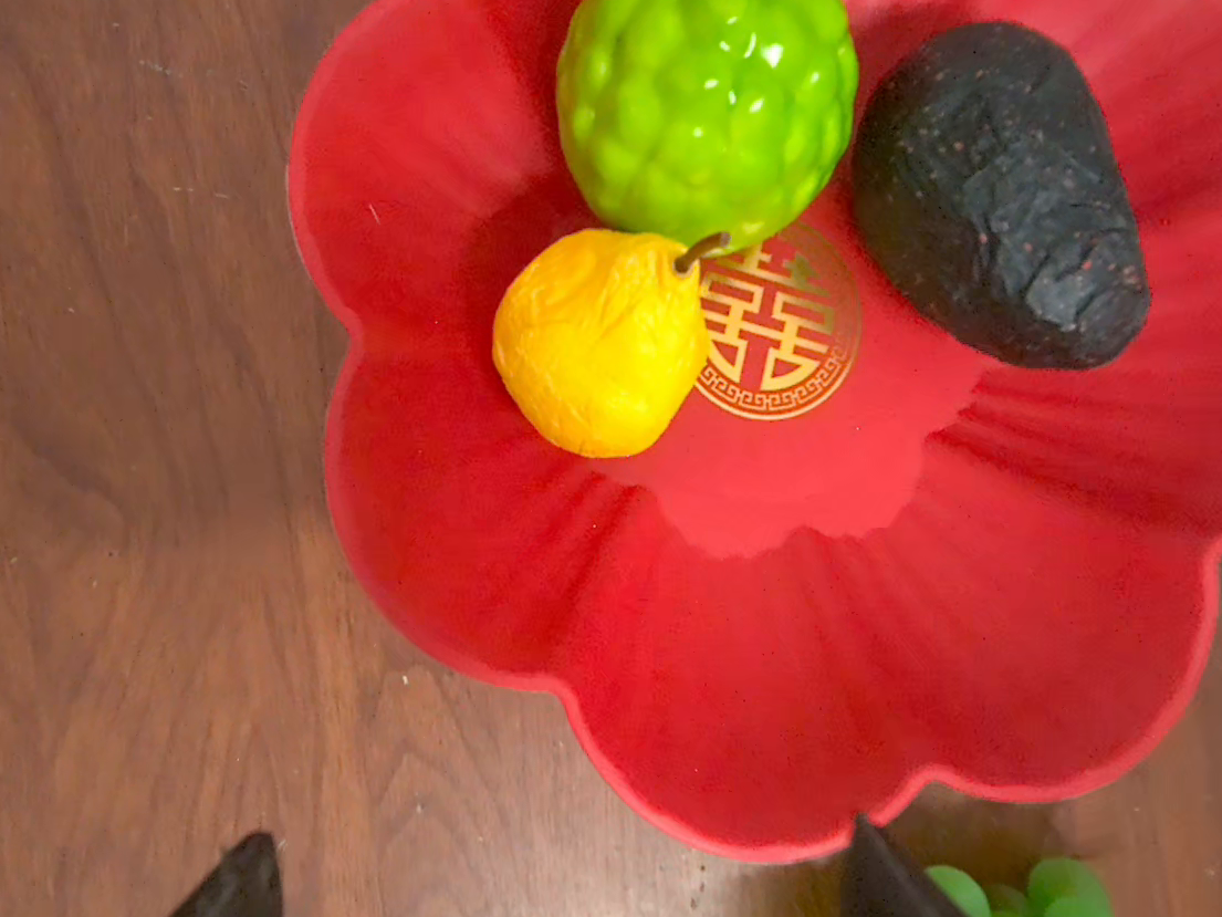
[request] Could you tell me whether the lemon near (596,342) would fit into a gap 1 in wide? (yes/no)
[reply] no
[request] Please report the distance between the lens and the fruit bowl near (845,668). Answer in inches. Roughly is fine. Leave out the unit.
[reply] 8
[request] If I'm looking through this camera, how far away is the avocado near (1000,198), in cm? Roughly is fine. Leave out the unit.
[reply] 18
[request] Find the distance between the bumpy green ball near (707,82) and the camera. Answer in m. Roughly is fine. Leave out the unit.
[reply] 0.16
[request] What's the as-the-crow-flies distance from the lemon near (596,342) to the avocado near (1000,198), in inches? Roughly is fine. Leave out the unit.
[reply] 4
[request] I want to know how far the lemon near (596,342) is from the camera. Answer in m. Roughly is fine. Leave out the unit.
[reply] 0.17
